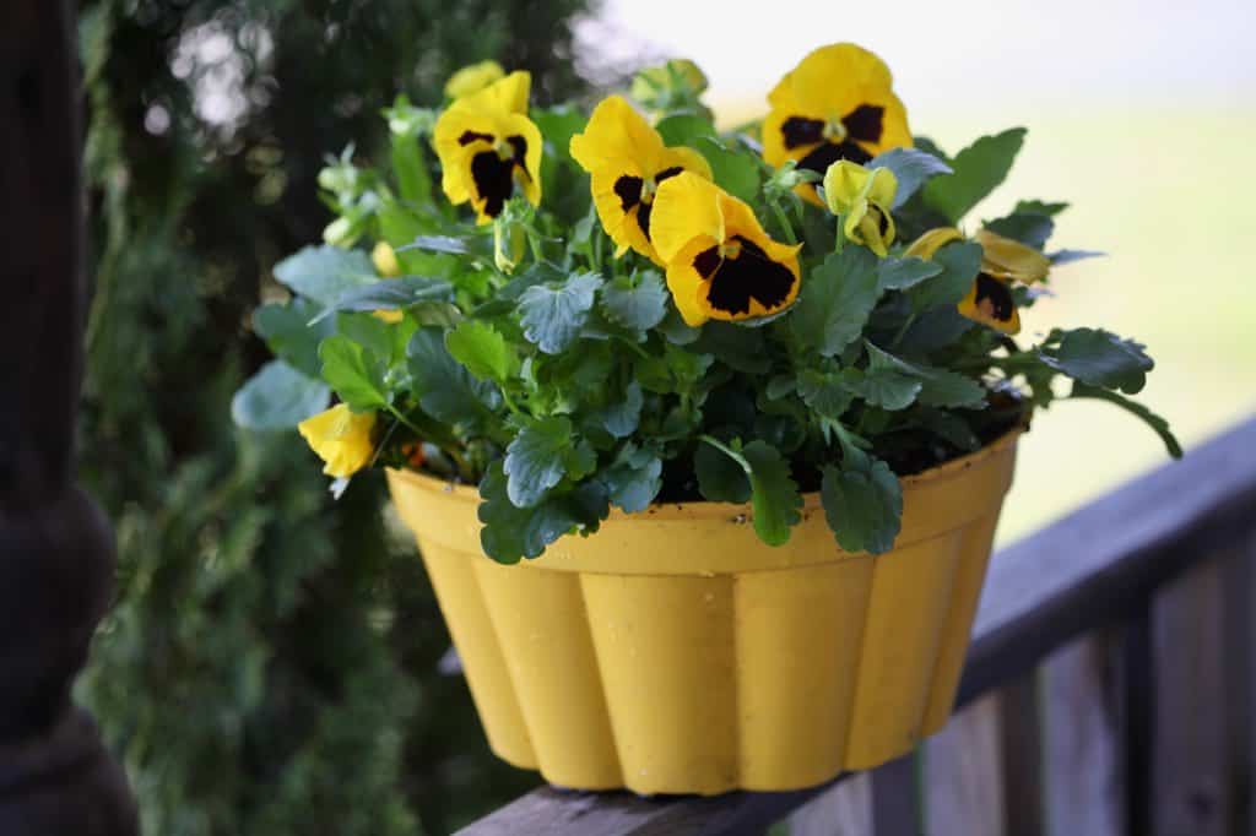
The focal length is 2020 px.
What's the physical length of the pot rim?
The length of the pot rim is about 9.8 inches.

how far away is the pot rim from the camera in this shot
The image puts the pot rim at a depth of 30.3 inches.

